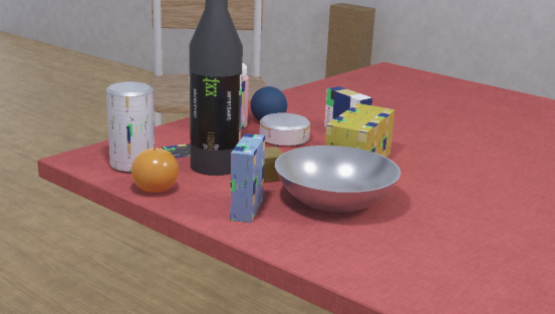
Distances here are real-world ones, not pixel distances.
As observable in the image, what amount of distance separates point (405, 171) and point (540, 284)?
0.35 metres

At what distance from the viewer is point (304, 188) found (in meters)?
0.93

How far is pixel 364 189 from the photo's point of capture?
1.04m

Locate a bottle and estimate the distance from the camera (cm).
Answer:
(215, 79), 103.3 cm

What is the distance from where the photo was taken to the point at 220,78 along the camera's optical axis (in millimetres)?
1034

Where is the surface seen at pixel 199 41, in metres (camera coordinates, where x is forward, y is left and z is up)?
(1.026, 0.108, 0.160)

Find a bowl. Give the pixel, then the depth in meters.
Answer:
(336, 176), 1.067 meters

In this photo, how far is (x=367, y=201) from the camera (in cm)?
94.1

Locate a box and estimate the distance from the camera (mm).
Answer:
(247,178), 919 mm

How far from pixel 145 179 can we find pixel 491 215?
475 millimetres

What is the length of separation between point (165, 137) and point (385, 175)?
40.1cm

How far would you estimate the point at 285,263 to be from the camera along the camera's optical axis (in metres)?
0.84

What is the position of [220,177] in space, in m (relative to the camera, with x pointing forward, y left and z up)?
(1.082, 0.084, -0.030)

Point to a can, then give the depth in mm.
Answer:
(285, 129), 1199 mm

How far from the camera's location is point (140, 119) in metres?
1.05

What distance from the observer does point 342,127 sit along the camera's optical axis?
3.545 feet

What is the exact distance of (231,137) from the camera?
1.07 metres
